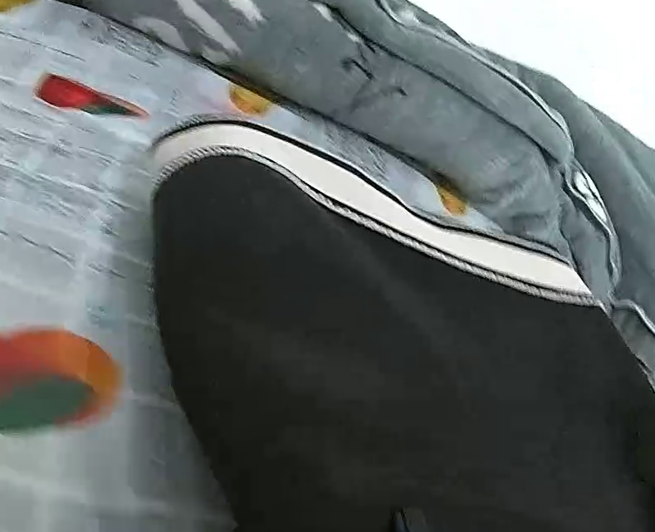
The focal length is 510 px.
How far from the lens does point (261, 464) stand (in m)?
0.118

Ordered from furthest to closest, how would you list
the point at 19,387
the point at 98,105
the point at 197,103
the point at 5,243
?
1. the point at 197,103
2. the point at 98,105
3. the point at 5,243
4. the point at 19,387

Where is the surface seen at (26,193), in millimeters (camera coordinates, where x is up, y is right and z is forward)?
(39, -130, 196)

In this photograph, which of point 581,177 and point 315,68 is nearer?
point 315,68

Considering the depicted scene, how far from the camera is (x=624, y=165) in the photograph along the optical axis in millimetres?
672

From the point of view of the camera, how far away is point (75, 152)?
0.806ft

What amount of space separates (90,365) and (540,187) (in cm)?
52.9

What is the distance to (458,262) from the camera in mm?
261

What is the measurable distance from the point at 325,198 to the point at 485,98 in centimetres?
33.4

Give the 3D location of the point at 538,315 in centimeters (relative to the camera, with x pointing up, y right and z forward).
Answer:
(-2.4, 11.8, 27.0)

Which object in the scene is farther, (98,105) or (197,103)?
(197,103)

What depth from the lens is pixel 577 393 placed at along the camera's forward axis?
0.248 m

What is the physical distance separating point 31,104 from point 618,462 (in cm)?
39.2

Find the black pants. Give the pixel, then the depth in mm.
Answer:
(388, 397), 158 mm

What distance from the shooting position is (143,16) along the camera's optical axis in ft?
1.207

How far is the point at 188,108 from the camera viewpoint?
0.374 metres

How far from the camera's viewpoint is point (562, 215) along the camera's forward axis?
0.603m

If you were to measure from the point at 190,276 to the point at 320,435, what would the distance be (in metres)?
0.070
